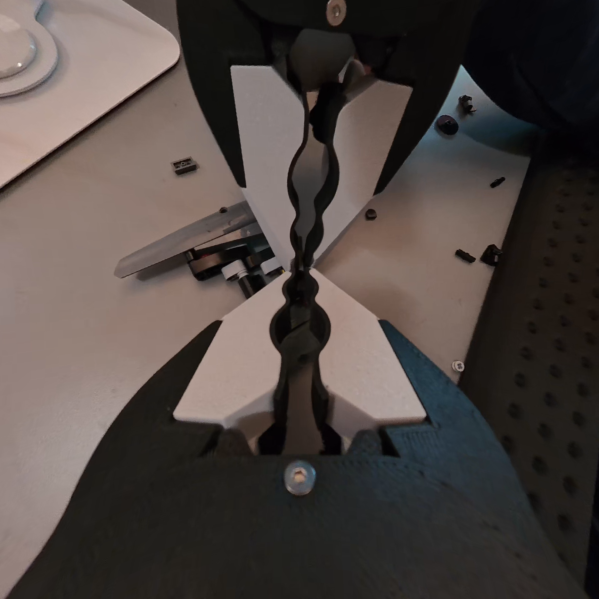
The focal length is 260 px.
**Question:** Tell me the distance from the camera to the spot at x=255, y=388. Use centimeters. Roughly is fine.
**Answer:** 7cm.

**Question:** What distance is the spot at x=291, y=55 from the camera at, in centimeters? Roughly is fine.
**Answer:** 10cm.

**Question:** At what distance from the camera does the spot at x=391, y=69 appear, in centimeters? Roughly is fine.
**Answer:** 9cm.

